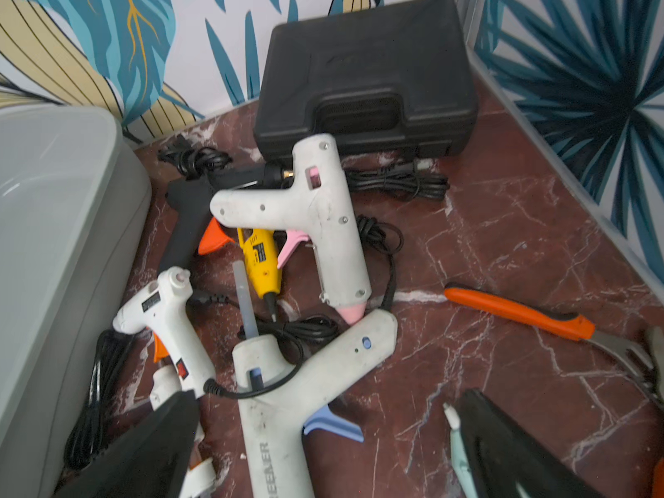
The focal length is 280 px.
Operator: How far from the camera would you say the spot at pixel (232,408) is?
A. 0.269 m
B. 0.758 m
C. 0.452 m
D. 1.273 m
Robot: A
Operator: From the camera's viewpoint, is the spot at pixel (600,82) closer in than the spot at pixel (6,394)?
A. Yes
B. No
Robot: B
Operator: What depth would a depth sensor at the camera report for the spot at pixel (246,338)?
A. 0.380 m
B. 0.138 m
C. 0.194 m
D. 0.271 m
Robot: D
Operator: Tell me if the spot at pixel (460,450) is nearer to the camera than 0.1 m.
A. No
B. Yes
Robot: A
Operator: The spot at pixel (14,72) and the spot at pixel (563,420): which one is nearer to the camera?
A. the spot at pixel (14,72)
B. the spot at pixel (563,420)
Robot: B
